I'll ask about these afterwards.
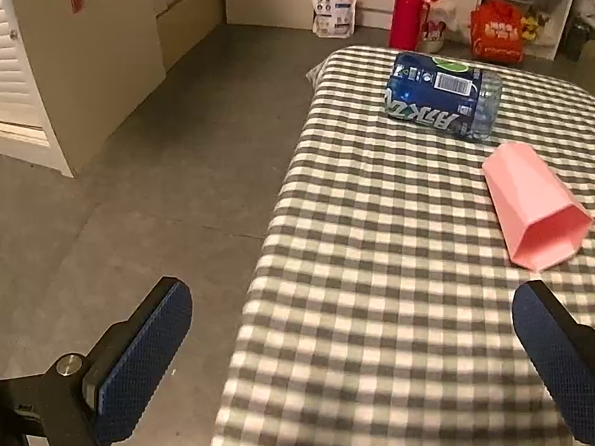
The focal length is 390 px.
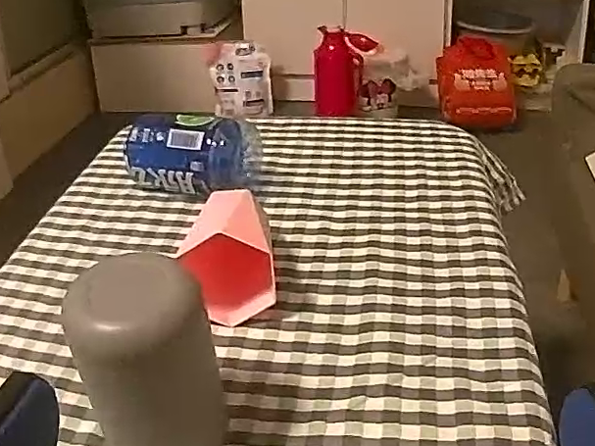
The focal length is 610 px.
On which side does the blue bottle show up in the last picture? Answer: left
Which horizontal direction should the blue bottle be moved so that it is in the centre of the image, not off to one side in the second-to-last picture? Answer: left
